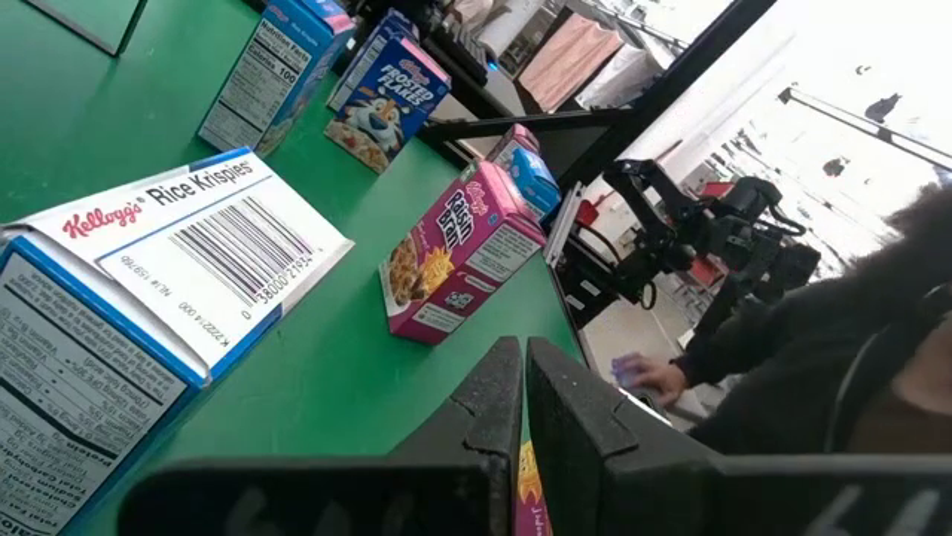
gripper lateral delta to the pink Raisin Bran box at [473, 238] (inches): left: 0.6
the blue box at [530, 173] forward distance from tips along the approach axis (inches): 14.0
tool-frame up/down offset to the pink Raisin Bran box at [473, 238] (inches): down: 1.2
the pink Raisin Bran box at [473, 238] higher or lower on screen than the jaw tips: higher
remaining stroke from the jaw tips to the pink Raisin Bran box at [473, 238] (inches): 7.8
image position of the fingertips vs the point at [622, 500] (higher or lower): higher
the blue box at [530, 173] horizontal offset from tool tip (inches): right: 1.4
